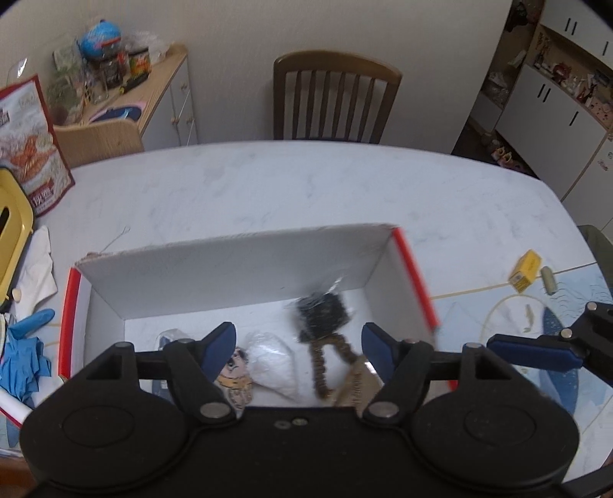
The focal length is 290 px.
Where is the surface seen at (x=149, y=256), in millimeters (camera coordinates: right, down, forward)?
(-116, -4, 199)

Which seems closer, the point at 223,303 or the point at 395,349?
the point at 395,349

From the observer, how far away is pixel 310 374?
0.843 ft

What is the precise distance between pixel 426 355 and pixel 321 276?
0.183 metres

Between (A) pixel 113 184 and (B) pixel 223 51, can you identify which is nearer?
(A) pixel 113 184

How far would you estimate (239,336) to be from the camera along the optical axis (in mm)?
272

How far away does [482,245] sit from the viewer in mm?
379

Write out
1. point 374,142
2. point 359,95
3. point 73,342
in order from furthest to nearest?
1. point 374,142
2. point 359,95
3. point 73,342

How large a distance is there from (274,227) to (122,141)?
33.5cm

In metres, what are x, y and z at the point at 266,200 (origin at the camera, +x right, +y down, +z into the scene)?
(-0.046, -0.082, 0.379)

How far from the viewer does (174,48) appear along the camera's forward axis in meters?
0.684

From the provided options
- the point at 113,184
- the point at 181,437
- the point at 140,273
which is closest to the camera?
the point at 181,437

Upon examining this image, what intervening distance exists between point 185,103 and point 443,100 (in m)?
1.081

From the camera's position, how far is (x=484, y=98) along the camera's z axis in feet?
6.643

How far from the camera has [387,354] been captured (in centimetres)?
10.9

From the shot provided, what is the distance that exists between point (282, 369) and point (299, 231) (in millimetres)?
118

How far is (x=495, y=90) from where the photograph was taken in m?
1.855

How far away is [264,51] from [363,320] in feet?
3.147

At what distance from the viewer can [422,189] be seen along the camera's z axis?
429 millimetres

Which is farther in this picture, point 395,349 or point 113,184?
point 113,184

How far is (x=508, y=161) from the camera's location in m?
1.874

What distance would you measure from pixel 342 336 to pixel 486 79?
3.049 m

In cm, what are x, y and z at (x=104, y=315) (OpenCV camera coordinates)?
(-18.4, 5.0, 21.9)
